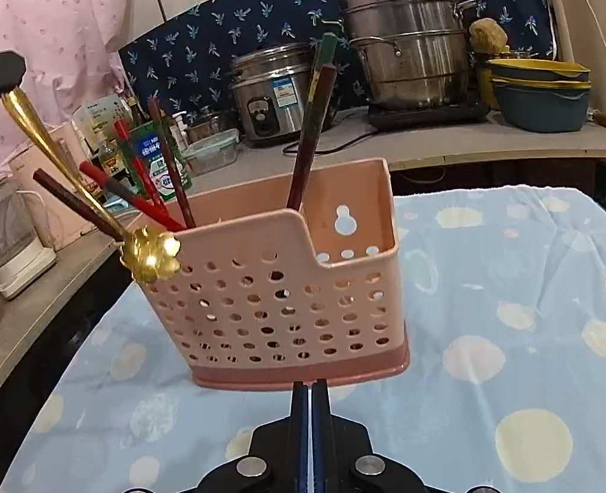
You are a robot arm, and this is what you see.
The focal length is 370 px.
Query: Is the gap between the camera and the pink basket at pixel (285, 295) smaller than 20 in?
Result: Yes
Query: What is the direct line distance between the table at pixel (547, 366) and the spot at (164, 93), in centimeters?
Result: 137.5 cm
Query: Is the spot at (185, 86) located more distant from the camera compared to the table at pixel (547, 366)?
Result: Yes
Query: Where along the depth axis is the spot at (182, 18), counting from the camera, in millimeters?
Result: 1040 mm
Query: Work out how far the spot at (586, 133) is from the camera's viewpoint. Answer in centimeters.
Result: 58.2 cm
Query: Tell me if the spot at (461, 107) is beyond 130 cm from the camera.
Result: No
